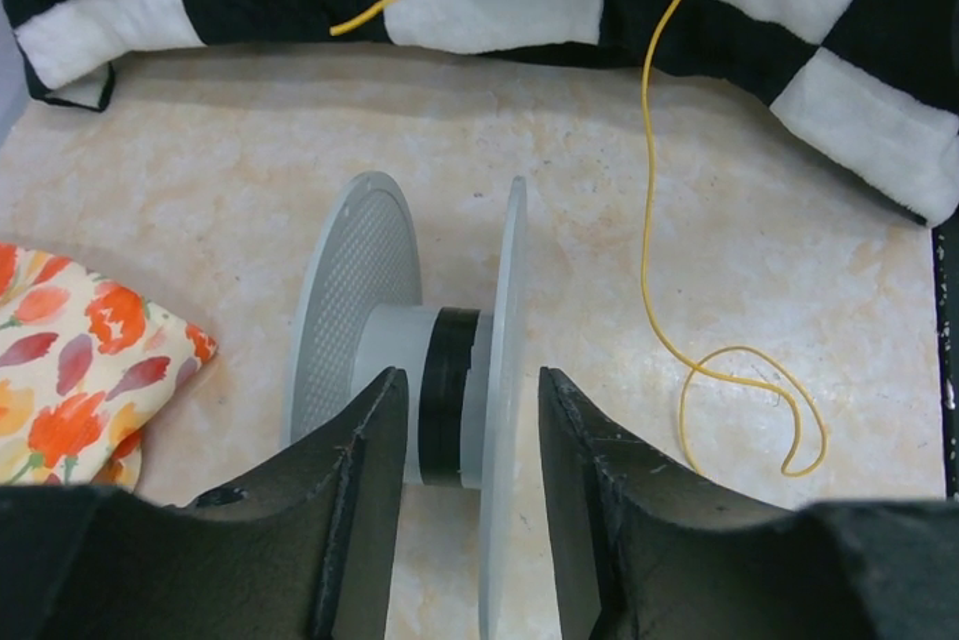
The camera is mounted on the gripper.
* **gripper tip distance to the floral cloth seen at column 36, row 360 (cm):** 32
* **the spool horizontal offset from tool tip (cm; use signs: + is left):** +4
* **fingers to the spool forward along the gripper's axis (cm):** 7
